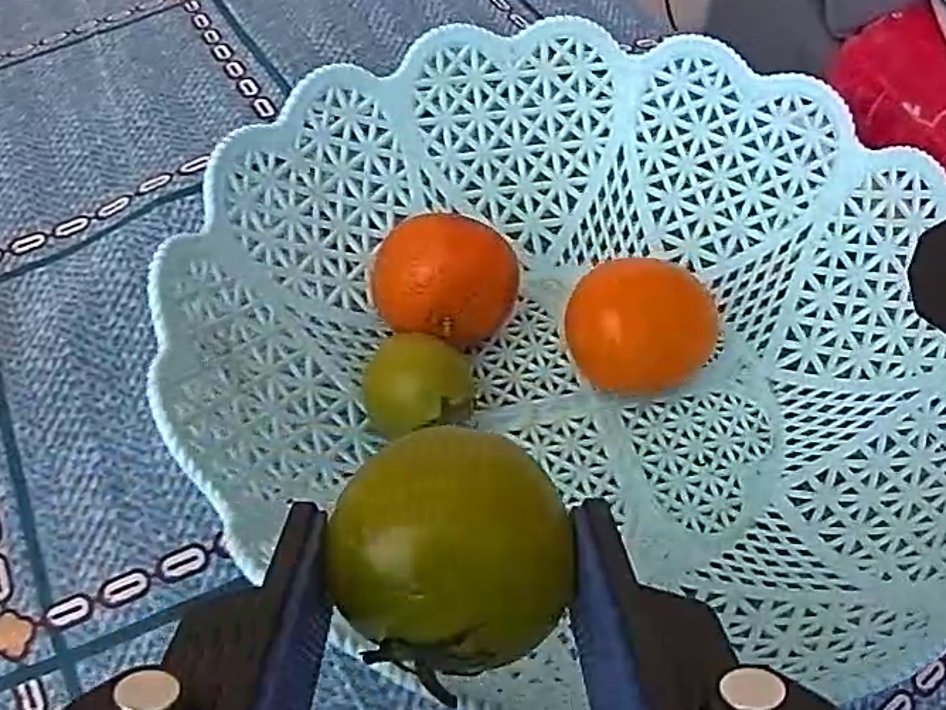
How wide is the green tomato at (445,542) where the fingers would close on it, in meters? 0.033 meters.
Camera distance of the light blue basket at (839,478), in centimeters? 21.0 centimeters.
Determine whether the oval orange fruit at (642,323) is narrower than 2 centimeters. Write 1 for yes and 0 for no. 0
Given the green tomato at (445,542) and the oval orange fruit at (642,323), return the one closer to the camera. The green tomato.
